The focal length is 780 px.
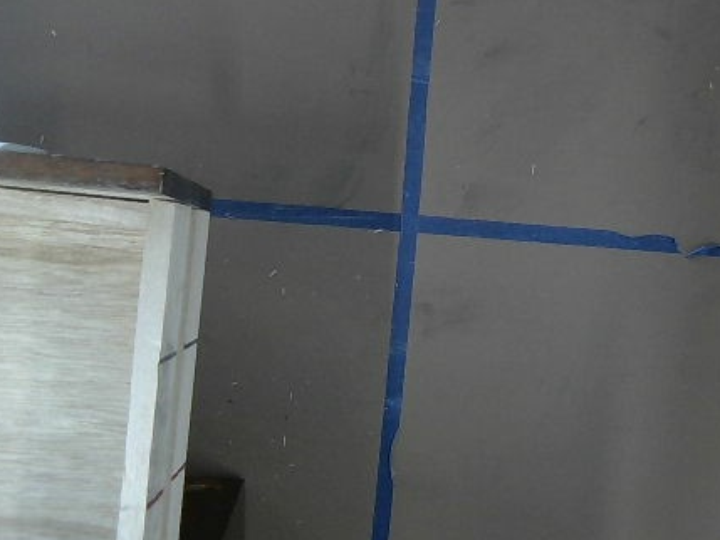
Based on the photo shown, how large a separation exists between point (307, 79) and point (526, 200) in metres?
0.136

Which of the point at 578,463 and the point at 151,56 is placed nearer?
the point at 151,56

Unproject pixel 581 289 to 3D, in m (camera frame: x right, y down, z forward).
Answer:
(0.126, 0.011, 0.435)

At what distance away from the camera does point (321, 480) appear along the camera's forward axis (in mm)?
453

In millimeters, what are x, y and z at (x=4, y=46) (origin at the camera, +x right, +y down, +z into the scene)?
(-184, -117, 422)

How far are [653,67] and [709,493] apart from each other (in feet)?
0.829

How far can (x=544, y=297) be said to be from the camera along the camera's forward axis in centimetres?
43.6

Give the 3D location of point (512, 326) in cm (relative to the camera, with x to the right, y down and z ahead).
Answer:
(8.7, 3.2, 43.8)

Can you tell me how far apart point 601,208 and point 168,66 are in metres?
0.247

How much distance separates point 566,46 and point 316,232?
6.68 inches

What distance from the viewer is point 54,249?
0.324 meters

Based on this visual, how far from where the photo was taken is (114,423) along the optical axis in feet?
1.073

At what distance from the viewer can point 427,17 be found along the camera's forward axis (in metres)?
0.415

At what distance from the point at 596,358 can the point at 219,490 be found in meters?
0.227

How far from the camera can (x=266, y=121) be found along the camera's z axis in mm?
424

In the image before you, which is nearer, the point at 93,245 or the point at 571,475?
the point at 93,245

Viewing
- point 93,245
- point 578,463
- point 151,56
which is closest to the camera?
point 93,245

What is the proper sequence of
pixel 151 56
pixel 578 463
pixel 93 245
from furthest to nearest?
pixel 578 463
pixel 151 56
pixel 93 245

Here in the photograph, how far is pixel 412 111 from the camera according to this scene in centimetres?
42.2

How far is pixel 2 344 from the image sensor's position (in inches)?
12.81

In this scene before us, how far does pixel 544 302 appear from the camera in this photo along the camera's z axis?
43.6cm

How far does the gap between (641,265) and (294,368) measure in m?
0.205

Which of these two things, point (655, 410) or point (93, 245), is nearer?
point (93, 245)
